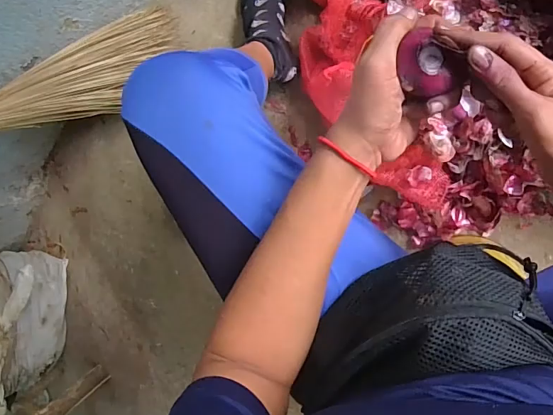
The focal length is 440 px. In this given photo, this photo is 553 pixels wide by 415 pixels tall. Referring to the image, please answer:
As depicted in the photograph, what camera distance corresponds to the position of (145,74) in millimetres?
384

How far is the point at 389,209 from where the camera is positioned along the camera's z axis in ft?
2.513

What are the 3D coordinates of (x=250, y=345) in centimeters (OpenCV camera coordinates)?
(-2.4, 10.6, 33.4)

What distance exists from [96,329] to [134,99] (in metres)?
0.935

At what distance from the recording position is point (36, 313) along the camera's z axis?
3.492 ft

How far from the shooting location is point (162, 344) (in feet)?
3.464

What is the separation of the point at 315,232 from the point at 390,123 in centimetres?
9.7

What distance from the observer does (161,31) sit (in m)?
0.911

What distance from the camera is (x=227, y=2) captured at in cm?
87.3

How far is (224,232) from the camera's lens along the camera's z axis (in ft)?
1.219

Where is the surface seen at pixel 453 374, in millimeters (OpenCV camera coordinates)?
(120, 118, 272)

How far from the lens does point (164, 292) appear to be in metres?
1.022

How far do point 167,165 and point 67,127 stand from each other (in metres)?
0.872

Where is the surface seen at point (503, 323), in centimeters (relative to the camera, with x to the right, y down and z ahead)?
(15.5, 8.1, 26.6)

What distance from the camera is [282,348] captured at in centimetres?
34.0

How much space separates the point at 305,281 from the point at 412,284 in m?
0.082
